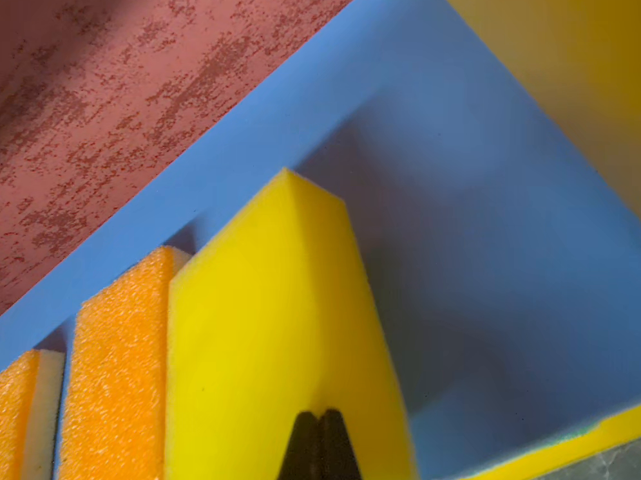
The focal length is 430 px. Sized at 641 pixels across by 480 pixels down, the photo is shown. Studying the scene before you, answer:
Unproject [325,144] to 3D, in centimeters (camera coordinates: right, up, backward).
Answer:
(0.2, 4.2, -19.7)

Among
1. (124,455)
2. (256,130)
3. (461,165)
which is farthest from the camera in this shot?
(256,130)

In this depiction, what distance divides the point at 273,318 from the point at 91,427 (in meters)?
0.12

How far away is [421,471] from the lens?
5.14 inches

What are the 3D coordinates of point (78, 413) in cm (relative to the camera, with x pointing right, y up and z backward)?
(-11.0, -7.3, -20.5)

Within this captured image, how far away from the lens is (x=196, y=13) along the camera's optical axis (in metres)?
0.29

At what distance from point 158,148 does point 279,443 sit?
33.3 cm

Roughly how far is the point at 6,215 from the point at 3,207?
0.01 metres

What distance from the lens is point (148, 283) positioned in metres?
0.21

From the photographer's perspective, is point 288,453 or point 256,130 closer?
point 288,453

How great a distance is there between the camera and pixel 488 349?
0.13m

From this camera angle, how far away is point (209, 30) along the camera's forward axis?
0.31 m

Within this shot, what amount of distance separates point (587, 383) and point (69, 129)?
14.93 inches

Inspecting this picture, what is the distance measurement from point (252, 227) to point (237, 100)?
0.25 m

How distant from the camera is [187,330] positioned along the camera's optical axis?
0.15 m

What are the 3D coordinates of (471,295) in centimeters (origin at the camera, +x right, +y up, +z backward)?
(4.6, -1.5, -13.6)

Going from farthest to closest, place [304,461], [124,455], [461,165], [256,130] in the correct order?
1. [256,130]
2. [124,455]
3. [461,165]
4. [304,461]

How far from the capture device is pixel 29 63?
0.29 m

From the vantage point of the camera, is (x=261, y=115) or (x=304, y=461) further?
(x=261, y=115)

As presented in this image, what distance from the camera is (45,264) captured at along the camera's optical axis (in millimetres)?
482

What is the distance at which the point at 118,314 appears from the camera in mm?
213

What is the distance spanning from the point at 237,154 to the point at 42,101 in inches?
7.79

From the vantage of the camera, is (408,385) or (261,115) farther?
(261,115)
